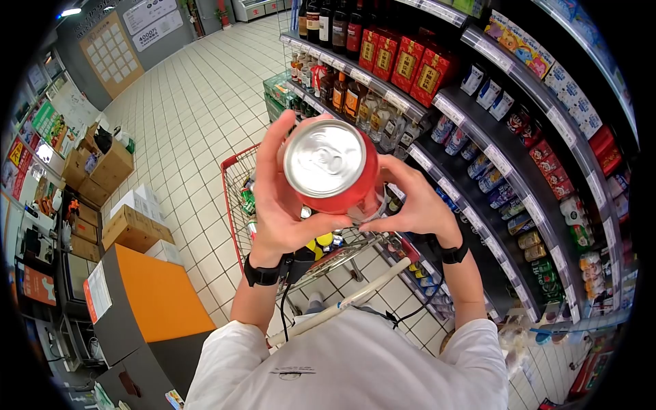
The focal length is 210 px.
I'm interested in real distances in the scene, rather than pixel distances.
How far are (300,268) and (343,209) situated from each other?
0.16 metres

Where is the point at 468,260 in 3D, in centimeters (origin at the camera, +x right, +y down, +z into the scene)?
(26.6, 10.3, 31.3)

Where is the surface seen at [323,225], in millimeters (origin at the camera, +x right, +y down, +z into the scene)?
(-1, 18, 178)

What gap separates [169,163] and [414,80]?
2328mm

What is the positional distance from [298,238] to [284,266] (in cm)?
12.3

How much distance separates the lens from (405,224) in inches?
10.23

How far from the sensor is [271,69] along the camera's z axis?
7.852 ft

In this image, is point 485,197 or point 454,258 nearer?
point 454,258

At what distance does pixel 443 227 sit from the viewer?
257mm

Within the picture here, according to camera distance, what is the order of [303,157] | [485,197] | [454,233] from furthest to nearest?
[485,197] → [454,233] → [303,157]

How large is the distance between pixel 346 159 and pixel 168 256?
1.70m

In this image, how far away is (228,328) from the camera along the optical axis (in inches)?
11.36

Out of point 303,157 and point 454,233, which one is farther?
point 454,233

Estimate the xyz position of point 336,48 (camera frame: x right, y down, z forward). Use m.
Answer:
(0.050, -0.634, 0.690)

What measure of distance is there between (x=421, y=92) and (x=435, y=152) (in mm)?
273

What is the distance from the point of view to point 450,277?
0.33 metres

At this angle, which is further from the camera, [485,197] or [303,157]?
[485,197]

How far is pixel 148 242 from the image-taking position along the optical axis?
113.9cm

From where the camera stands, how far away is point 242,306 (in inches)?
11.78

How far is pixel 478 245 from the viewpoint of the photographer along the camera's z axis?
881 millimetres

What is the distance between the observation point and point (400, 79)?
22.76 inches

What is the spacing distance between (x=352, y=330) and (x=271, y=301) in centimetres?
17.3

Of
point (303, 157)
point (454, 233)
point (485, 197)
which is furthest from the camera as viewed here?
point (485, 197)
